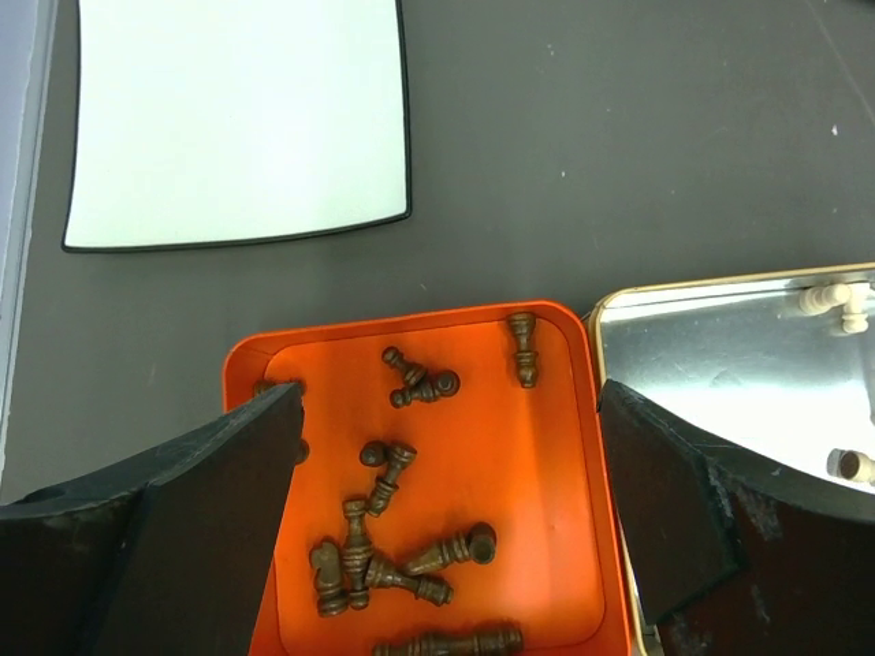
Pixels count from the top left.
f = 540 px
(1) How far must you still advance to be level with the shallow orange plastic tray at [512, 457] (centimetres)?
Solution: 6.0
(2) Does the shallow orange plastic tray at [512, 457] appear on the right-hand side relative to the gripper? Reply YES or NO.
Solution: YES
